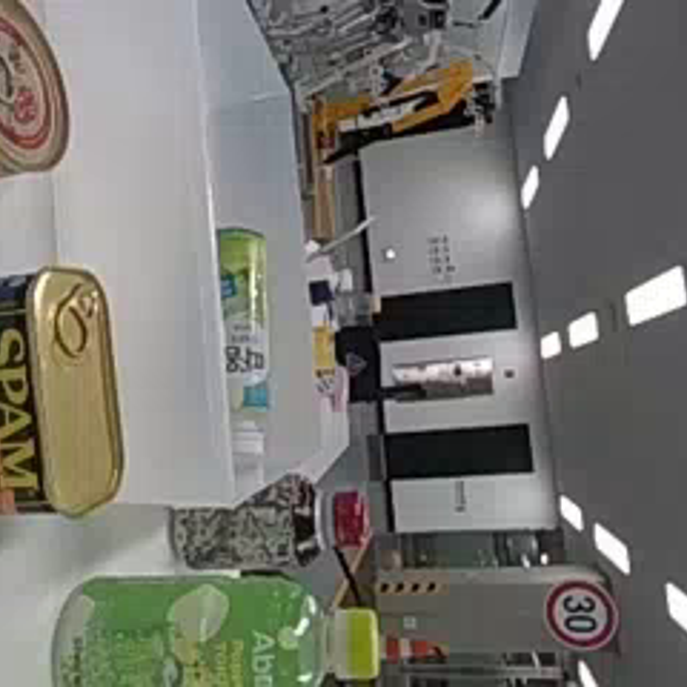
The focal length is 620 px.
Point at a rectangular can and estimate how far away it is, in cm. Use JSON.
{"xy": [18, 327], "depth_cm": 24.0}
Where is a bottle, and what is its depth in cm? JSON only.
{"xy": [153, 631], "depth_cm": 29.6}
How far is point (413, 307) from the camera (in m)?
8.681
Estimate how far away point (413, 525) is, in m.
9.959
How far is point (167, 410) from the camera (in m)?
0.319
